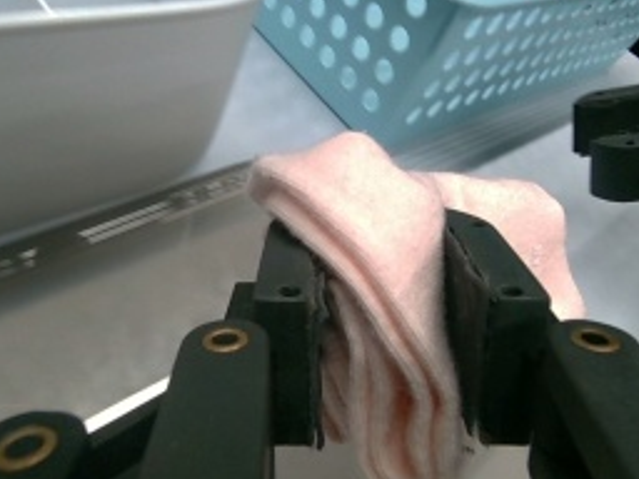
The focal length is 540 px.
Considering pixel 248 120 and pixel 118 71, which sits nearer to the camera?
pixel 118 71

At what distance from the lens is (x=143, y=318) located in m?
0.160

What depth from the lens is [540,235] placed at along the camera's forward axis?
0.351 ft

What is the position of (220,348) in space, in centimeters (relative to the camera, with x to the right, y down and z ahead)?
(-1.2, 1.4, 6.8)

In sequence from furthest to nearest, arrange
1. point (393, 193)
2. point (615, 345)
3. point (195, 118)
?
point (195, 118) → point (393, 193) → point (615, 345)

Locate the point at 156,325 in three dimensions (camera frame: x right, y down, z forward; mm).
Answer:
(-48, 25, 160)

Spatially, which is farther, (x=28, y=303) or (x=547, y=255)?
(x=28, y=303)

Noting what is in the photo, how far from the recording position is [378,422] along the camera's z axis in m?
0.090

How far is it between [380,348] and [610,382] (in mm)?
34

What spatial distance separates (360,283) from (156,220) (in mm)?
117

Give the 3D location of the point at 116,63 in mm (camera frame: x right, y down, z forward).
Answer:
(-49, -42, 129)

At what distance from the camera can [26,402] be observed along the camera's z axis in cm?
13.6

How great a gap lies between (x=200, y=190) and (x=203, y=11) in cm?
7.4

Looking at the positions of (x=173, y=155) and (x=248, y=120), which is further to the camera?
(x=248, y=120)

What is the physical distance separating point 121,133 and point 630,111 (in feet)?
0.613

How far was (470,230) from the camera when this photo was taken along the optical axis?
90mm

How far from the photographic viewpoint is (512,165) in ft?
0.915

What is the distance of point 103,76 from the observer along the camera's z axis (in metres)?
0.130

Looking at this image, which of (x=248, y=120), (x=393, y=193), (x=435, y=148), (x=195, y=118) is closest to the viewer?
(x=393, y=193)

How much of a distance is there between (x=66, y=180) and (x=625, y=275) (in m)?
0.240

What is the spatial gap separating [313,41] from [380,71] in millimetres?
42

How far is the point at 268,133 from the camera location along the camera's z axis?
23.0cm

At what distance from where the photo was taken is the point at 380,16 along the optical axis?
0.683 ft
